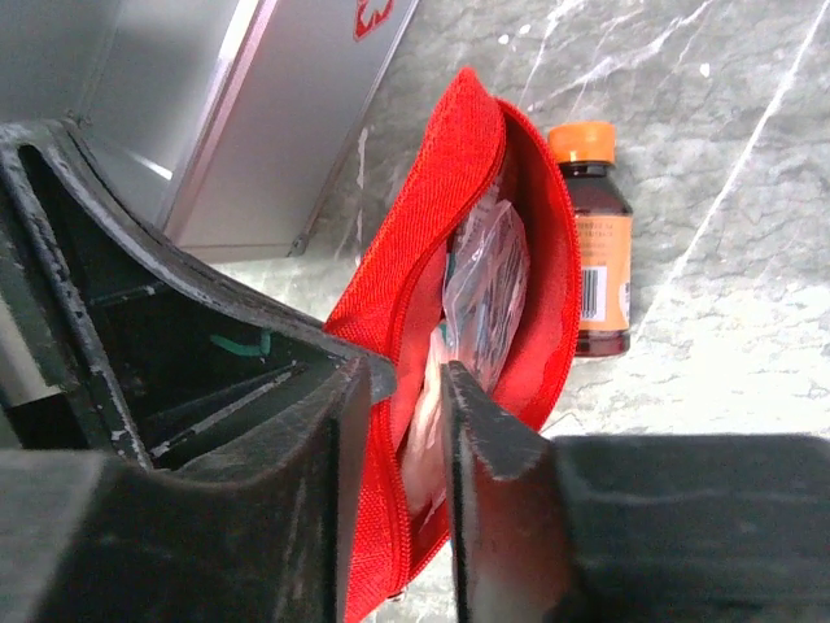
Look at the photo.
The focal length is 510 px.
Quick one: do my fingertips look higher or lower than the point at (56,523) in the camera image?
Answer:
higher
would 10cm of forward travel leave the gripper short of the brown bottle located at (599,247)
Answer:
no
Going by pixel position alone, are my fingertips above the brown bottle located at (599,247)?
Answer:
no
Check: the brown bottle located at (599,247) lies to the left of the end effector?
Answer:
no
